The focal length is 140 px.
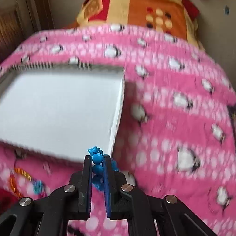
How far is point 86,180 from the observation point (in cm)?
7.6

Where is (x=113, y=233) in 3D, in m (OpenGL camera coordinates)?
(0.002, -0.158, -0.151)

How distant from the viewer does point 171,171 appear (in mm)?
216

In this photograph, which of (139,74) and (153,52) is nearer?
(139,74)

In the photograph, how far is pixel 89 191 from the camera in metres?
0.07

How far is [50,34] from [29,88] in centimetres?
33.7

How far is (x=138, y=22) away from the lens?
472 mm

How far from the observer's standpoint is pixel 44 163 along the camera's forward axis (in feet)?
0.67

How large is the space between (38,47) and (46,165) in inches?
17.54

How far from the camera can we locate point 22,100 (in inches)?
11.14

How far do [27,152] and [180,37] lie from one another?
0.62 m

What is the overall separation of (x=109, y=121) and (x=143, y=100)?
0.09m

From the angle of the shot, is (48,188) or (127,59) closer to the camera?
(48,188)

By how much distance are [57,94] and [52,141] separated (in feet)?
0.39

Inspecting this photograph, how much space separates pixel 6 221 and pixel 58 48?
0.50 metres

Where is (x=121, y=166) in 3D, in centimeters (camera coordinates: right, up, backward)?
(0.7, -7.6, -21.5)

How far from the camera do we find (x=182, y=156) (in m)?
0.23

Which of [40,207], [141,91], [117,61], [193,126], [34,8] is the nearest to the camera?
[40,207]

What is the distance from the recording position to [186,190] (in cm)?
19.5

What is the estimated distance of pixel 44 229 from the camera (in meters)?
0.04

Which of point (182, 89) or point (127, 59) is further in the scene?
point (127, 59)

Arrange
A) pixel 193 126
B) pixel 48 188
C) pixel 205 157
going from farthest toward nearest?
pixel 193 126 > pixel 205 157 > pixel 48 188

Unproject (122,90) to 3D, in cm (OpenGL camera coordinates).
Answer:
(1.0, 5.2, -27.4)
